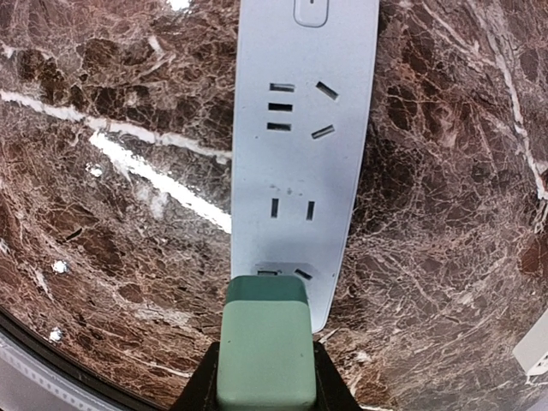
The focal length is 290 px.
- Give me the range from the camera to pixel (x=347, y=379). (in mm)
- 189mm
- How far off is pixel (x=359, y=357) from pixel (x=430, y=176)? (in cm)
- 13cm
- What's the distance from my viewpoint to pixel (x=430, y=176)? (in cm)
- 12cm
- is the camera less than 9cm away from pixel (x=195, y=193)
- No
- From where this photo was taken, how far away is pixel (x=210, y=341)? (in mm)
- 173mm
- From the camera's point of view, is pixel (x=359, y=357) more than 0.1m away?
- Yes
